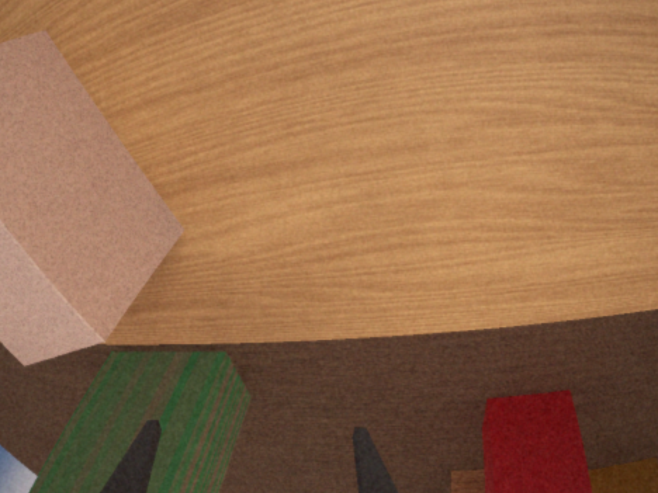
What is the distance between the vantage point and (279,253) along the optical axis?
224mm

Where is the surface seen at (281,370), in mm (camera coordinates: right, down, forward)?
(-160, 430, 1368)

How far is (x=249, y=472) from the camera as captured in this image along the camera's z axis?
76.79 inches

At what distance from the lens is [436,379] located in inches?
50.73

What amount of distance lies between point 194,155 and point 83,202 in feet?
0.200

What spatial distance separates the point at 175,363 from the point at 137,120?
1340mm

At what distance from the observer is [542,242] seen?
196 mm

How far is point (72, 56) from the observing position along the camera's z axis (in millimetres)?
168

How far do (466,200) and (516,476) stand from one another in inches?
48.38

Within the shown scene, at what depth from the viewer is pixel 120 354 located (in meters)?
1.451

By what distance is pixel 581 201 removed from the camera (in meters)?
0.179

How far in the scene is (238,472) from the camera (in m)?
1.978

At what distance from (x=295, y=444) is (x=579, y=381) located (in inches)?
47.89

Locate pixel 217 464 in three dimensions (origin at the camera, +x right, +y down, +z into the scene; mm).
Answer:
(-357, 715, 1170)
